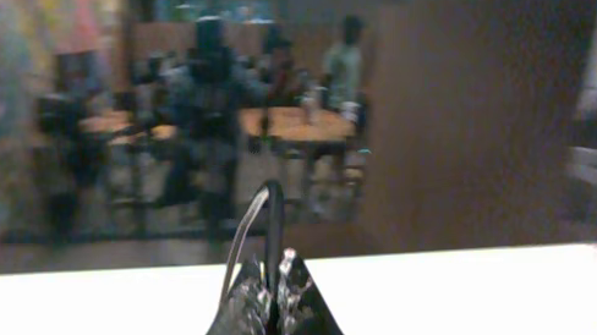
Give me the depth of pixel 11,187. [feet]
roughly 6.2 feet
What's the depth of pixel 113,219 in this frame in feet?
roughly 7.5 feet
What's the z-distance of pixel 438,133 from the camera in feet?
roughly 3.3 feet
Need depth of pixel 374,300 from the camera. [feet]
roughly 1.9 feet
What distance separates pixel 202,66 from the camera in feet?
roughly 7.1 feet
Please compute the straight-line distance between pixel 45,164 and pixel 202,66. [feet]
roughly 3.5 feet
What distance is pixel 442,308 from the camera at in feet?
roughly 2.0 feet
